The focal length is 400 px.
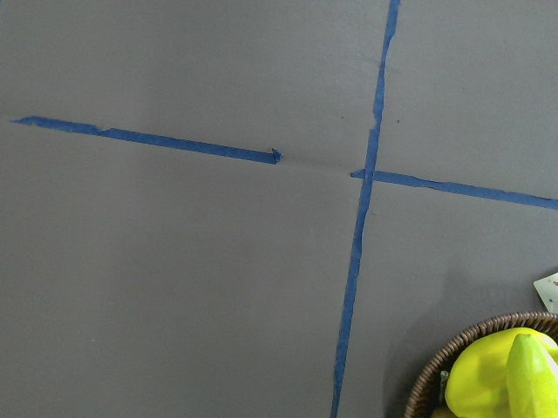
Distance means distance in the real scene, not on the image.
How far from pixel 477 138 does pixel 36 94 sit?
437 millimetres

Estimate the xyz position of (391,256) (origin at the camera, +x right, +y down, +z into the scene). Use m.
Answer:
(0.107, 0.047, 0.388)

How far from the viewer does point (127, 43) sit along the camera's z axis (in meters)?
0.402

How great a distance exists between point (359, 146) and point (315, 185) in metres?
0.058

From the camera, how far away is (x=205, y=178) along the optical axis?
0.392 m

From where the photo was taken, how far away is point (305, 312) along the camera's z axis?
1.256 ft

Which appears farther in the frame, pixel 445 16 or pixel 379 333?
pixel 445 16

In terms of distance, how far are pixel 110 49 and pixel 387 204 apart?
1.031 feet

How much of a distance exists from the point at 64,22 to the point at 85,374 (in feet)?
1.135

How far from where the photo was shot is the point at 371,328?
382 mm

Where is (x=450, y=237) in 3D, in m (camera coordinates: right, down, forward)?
(0.164, 0.029, 0.390)

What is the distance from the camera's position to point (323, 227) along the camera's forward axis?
0.389 m

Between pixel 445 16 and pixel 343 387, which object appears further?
pixel 445 16

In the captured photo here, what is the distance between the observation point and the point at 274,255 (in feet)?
1.269

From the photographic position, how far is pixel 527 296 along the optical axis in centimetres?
38.6

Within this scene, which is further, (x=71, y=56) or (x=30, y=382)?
(x=71, y=56)

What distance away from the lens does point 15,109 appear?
1.297 ft

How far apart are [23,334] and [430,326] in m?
0.385

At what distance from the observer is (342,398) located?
377 mm

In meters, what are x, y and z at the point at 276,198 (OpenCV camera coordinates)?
(-0.003, -0.009, 0.391)

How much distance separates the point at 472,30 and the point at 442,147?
12.6 cm
